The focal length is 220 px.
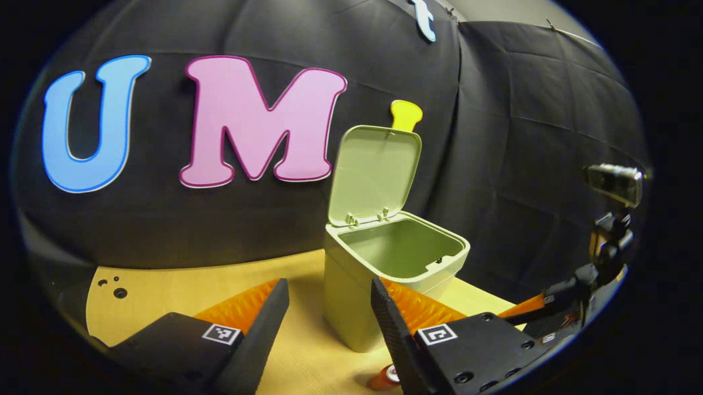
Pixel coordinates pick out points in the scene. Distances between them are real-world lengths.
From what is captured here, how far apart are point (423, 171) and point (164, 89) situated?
82.4 cm

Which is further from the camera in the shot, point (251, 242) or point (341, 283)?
point (251, 242)

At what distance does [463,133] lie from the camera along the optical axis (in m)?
0.78

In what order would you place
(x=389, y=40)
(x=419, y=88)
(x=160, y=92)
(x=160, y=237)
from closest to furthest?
(x=160, y=92), (x=160, y=237), (x=389, y=40), (x=419, y=88)

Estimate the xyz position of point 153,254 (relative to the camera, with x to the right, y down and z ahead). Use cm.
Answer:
(-46.1, 16.8, 32.5)

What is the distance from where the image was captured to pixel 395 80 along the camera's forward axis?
506 mm

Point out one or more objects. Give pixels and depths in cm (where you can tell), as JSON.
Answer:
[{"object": "can", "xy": [385, 379]}, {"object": "bin", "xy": [367, 294]}, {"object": "lid", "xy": [375, 173], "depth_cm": 35.5}]

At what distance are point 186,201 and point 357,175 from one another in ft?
1.11

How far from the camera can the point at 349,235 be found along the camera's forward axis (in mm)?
364

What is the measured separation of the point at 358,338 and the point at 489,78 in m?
1.13

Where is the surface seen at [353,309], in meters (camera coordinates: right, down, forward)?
(0.009, 0.198, 0.290)

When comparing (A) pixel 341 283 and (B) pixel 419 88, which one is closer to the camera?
(A) pixel 341 283

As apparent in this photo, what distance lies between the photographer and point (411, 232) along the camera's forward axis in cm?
42.5

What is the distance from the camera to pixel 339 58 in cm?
38.5

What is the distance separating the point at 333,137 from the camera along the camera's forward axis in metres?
0.46

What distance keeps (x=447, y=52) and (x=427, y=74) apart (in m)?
0.22

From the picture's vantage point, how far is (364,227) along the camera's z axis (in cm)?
38.1

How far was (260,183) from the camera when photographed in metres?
0.41
